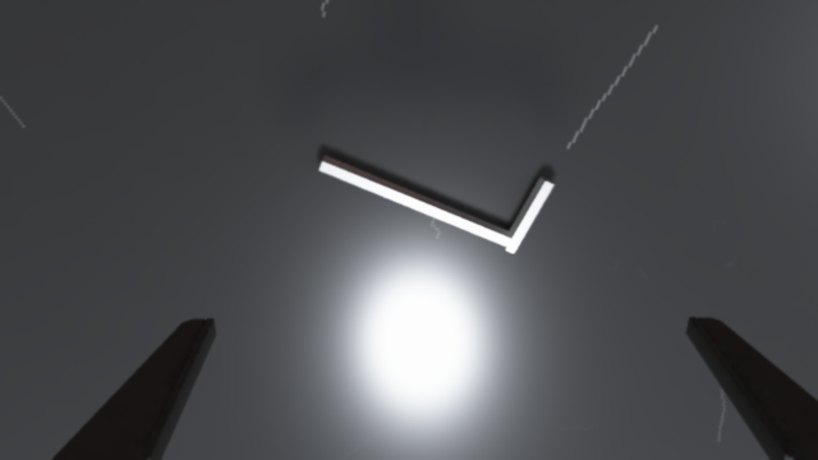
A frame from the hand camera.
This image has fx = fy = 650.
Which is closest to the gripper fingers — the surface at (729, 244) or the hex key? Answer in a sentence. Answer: Relative to the fingertips, the closer of the surface at (729, 244) and the hex key is the hex key.
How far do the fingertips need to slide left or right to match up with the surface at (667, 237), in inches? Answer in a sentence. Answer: Compared with the fingertips, the surface at (667, 237) sits off to the side by 2.9 inches to the right.
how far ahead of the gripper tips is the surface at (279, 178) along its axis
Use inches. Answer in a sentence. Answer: For the fingertips to be even with the surface at (279, 178), the arm must advance 2.8 inches.
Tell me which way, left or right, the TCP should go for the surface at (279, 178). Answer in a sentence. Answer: With the gripper as reference, the surface at (279, 178) sits to the left.
